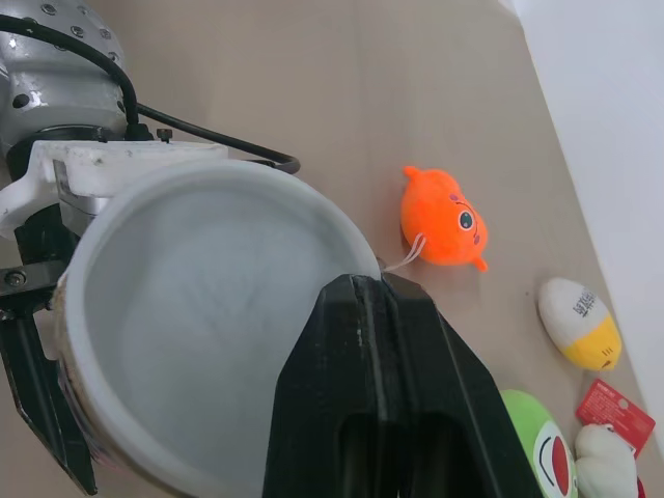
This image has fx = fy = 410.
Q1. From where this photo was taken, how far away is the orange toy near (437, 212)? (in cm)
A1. Approximately 31.5 cm.

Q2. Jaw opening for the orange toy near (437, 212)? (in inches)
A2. Roughly 2.6 in.

